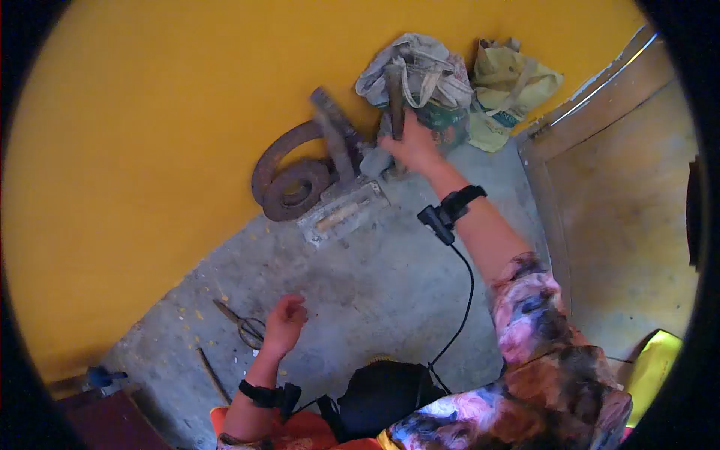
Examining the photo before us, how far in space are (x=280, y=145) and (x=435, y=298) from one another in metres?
0.52

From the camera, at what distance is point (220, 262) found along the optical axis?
55.6cm

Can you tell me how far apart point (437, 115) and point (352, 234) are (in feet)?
1.18

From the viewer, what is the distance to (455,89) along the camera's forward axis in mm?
297

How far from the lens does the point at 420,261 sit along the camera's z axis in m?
0.59

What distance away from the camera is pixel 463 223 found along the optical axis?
29.8 cm

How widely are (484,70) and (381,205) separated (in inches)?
18.92

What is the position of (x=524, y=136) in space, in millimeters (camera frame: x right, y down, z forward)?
(565, -258, 575)

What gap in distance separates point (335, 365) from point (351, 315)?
16.5 cm

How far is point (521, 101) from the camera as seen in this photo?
37.7 cm

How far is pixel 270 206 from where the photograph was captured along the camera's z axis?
476 millimetres

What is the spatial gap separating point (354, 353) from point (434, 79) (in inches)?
25.44

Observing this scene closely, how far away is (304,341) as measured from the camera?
54.8 centimetres

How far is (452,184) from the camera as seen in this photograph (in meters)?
0.32

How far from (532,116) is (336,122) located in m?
0.62

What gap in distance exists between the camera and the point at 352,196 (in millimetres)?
605

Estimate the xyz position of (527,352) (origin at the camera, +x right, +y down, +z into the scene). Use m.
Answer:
(0.154, 0.122, 0.133)

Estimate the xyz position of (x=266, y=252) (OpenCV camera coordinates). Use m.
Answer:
(-0.226, 0.097, 0.562)
